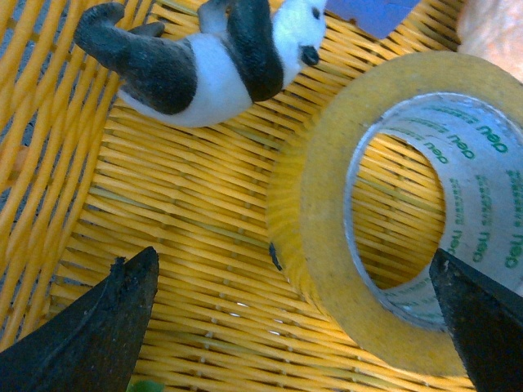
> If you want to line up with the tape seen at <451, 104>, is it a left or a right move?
right
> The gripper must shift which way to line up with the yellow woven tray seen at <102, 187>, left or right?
left
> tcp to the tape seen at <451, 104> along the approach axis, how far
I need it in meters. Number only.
0.036
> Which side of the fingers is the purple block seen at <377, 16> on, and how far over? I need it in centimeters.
4.2 to the right
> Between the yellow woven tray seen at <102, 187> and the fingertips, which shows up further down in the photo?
the fingertips
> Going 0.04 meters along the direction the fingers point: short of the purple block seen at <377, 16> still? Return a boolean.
true
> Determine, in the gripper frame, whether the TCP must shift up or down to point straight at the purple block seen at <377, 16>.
up
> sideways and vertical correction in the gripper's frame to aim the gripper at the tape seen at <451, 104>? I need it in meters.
0.056 to the right, 0.040 up
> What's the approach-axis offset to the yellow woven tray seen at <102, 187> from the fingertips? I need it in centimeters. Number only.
3.7
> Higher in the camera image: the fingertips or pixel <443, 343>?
the fingertips
